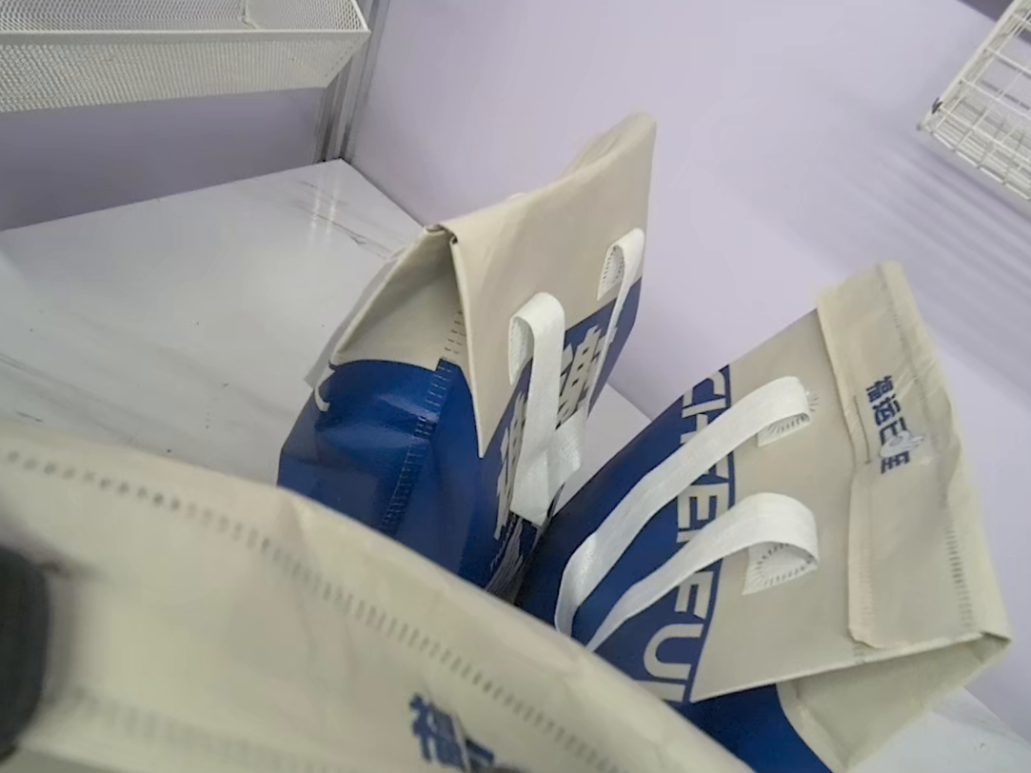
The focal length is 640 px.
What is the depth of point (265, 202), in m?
0.616
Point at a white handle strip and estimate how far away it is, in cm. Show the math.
Position in the image: (766, 414)
Edges: (557, 599), (800, 382)
Span in the image = √((800 − 557)² + (599 − 382)²) = 326 px
Physical span ≈ 14.4 cm
Distance = focal length × physical span / span in the image = 640 × 14.4 / 326 = 28.3 cm
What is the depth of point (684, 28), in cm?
50.3
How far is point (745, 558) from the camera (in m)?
0.237
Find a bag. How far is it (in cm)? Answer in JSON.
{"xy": [766, 564], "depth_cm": 22.5}
